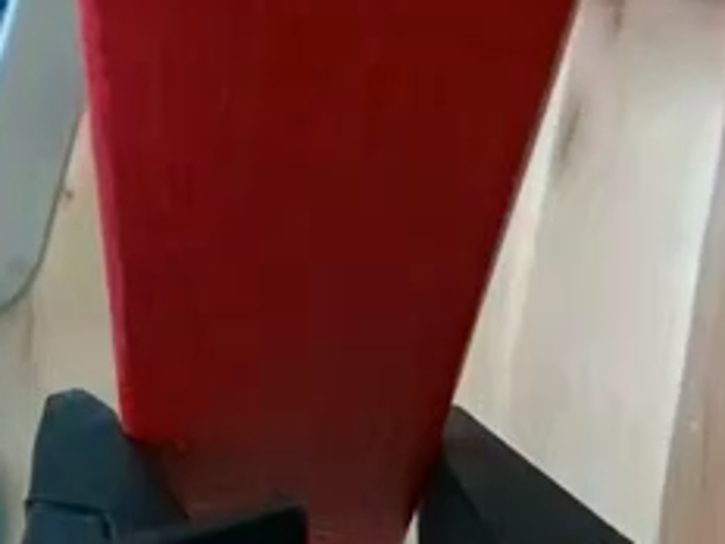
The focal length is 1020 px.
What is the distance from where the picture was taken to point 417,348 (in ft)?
0.262

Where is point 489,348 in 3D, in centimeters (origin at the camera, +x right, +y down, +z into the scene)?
(3.4, 2.1, 27.7)

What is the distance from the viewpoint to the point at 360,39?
0.196 ft

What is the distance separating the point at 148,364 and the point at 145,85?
1.03 inches

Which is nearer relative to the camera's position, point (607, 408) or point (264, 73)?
point (264, 73)

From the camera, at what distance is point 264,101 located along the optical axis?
0.063 meters

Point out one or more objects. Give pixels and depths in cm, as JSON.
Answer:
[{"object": "bar", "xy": [326, 85], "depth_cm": 6.2}]

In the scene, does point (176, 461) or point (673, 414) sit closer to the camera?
point (176, 461)

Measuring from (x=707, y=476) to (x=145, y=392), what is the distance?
0.211 meters

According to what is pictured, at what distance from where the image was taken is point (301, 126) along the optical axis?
0.064m

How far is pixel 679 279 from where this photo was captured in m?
0.271

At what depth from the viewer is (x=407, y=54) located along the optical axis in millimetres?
61

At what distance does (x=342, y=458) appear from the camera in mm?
90

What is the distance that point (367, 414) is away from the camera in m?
0.086

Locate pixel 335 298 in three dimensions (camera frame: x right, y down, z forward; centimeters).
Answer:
(-0.2, 0.2, 7.5)

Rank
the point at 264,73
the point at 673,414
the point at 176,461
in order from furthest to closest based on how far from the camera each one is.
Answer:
the point at 673,414 → the point at 176,461 → the point at 264,73

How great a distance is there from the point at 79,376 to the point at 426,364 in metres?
0.236

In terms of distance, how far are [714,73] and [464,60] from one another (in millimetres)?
240
